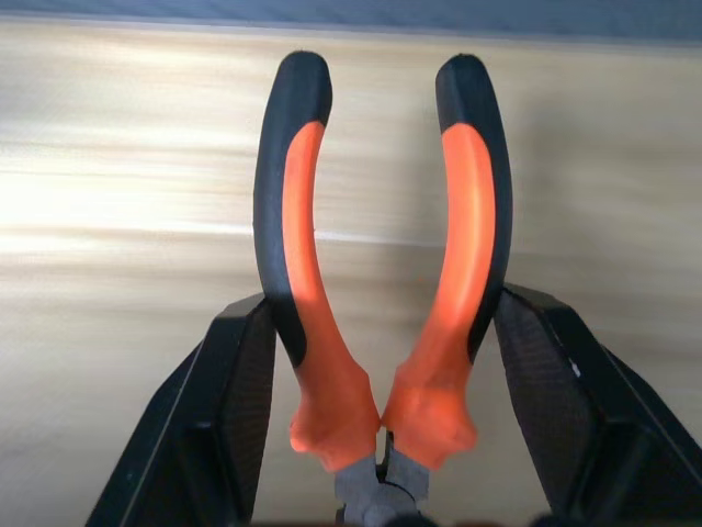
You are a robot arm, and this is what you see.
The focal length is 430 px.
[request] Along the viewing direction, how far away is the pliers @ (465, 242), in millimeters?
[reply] about 88 millimeters
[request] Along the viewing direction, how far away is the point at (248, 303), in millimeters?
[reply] about 87 millimeters
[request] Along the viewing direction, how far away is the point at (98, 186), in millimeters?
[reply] about 187 millimeters
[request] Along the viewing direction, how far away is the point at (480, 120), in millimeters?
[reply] about 88 millimeters
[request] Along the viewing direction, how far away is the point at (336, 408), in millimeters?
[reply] about 88 millimeters
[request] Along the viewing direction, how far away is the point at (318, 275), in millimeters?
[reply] about 89 millimeters
